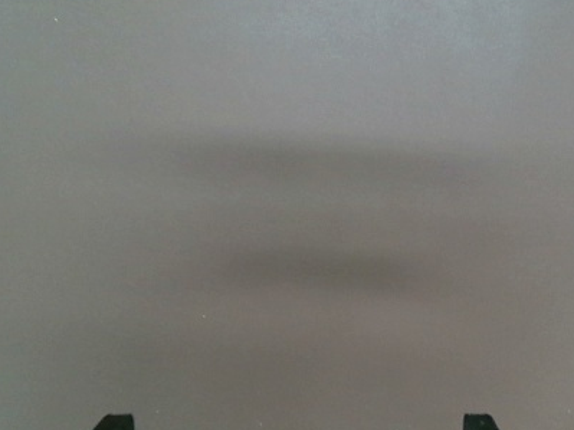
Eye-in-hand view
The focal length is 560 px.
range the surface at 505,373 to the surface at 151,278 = 34 cm
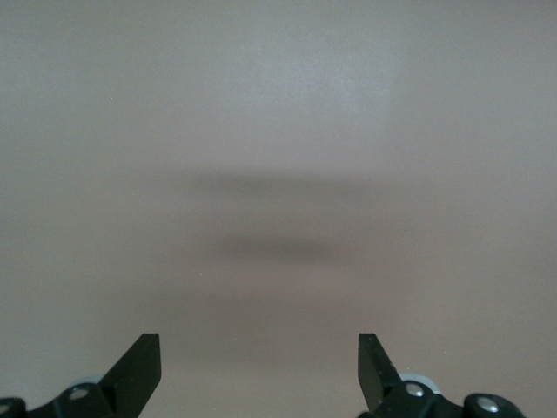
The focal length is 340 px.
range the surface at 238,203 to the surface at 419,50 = 32 cm
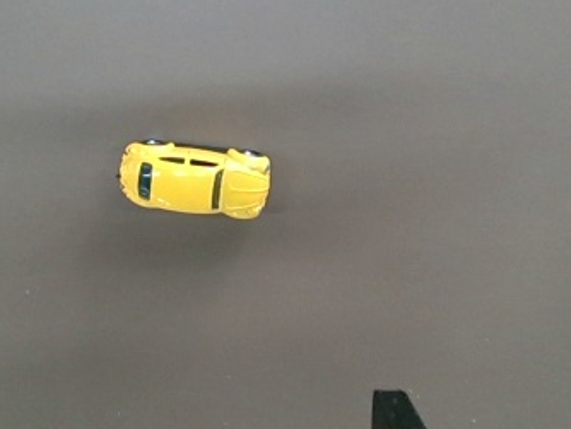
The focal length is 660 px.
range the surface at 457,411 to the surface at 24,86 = 42 cm
